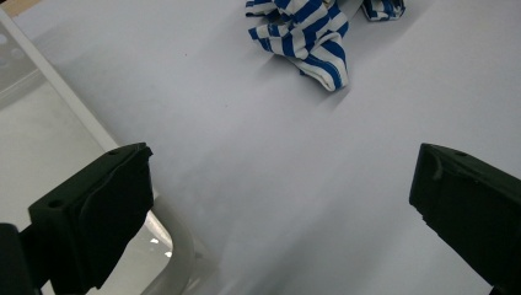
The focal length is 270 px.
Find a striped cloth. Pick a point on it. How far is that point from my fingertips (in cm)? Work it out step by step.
Where the fingertips would meet: at (283, 165), depth: about 11.4 cm
Striped cloth: at (305, 31), depth: about 19.0 cm
Forward = object depth - fingertip depth = 19.0 - 11.4 = 7.6 cm
Right of the fingertips: about 2.2 cm
Down from the fingertips: about -9.1 cm
Total distance = sqrt(forward^2 + right^2 + down^2) = sqrt(7.6^2 + 2.2^2 + (-9.1)^2) = 12.1 cm
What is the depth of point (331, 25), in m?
0.209
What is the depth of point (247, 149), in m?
0.196
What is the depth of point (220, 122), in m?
0.210
